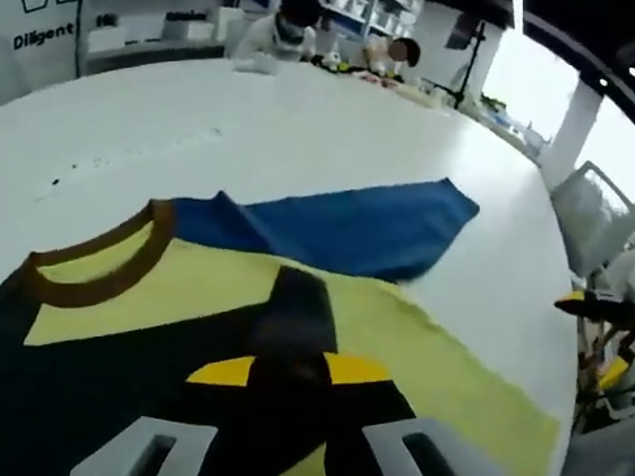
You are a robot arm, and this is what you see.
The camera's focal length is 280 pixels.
pixel (99, 33) depth - 91.7 centimetres
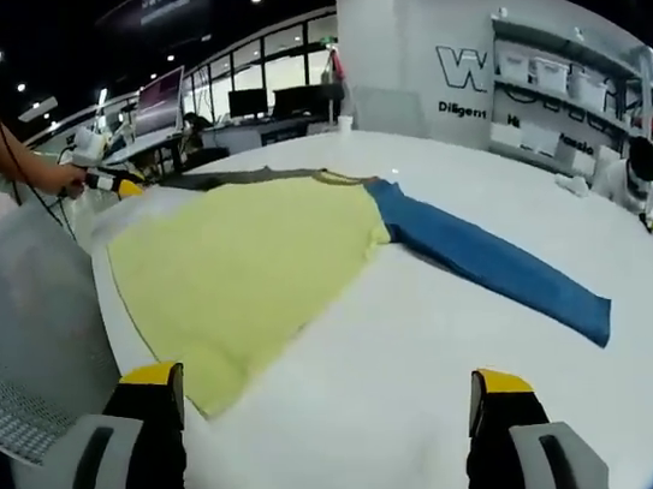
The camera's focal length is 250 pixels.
pixel (330, 310) depth - 20.3 centimetres
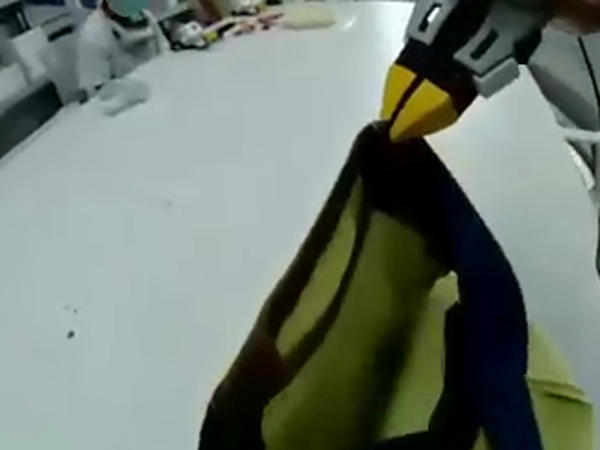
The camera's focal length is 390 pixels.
pixel (473, 201) depth - 47.3 centimetres
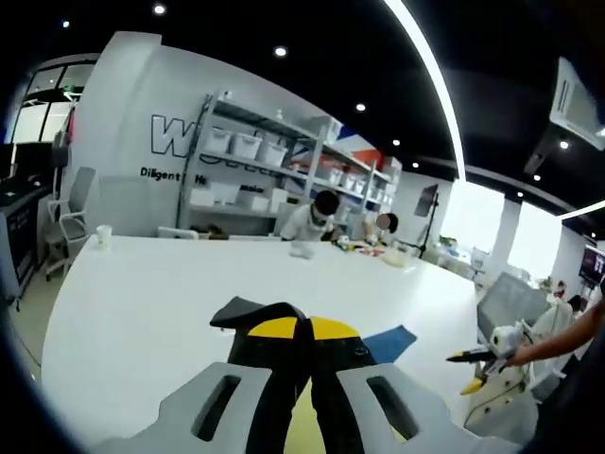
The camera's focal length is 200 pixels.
pixel (163, 247) depth - 67.2 centimetres
